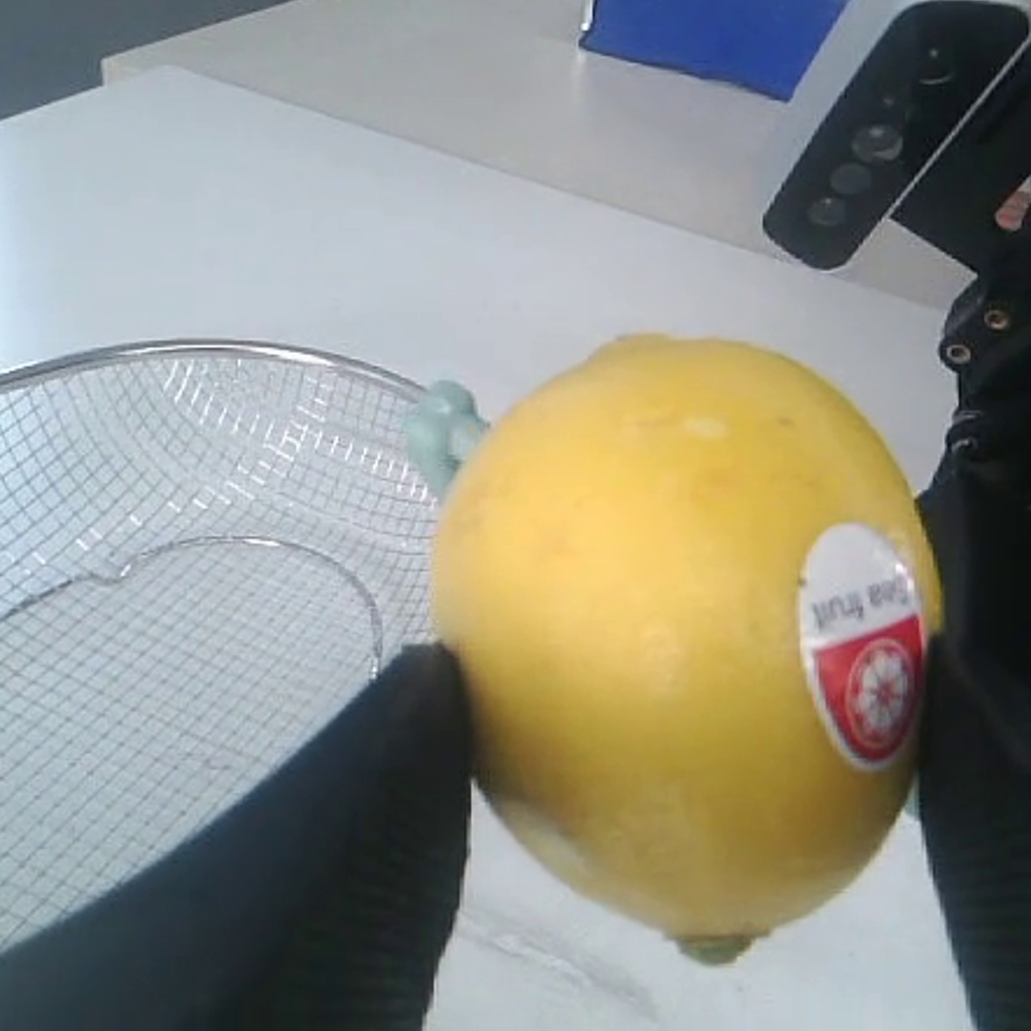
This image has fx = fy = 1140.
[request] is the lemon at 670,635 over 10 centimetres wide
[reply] no
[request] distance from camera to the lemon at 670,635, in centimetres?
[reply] 10.0 centimetres
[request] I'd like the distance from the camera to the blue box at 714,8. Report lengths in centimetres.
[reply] 106.1 centimetres
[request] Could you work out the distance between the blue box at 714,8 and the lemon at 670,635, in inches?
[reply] 41.0 inches
